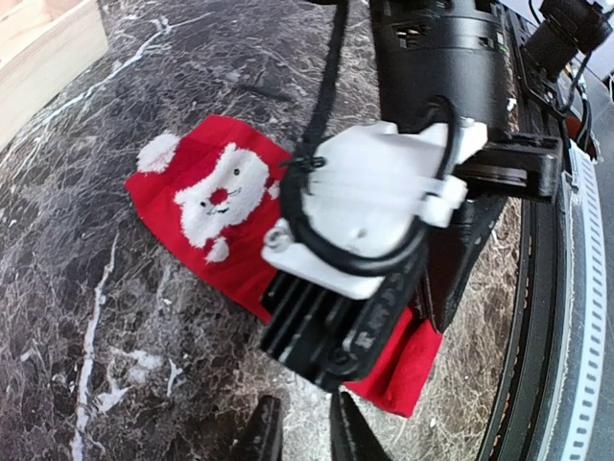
- Tell me the sideways distance I'd have to cover to line up with the wooden tray at (52, 38). Report lengths in centimeters.
- 17.1 centimeters to the left.
- In the tool frame, what is the left/right and up/down move toward the bright red fabric sock at (203, 189) (centimeters)?
- 5.4 centimeters to the left and 3.5 centimeters up.
- which way in the cam pic up or down so the jaws face the wooden tray at (52, 38)
- Up.
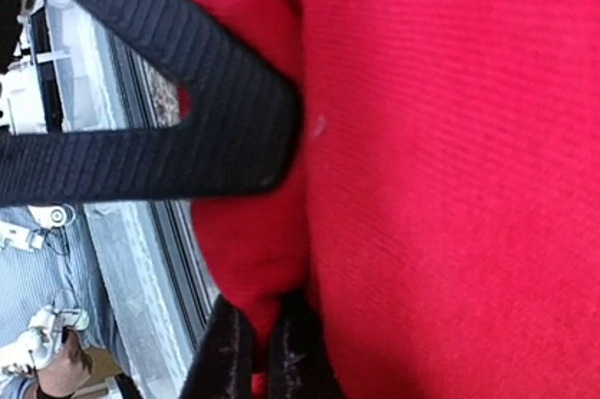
- Tell me the sideways distance I'd have to cover to line up with the bright red soft fabric sock at (498, 217). Report lengths in centimeters.
- 2.6 centimeters to the right.
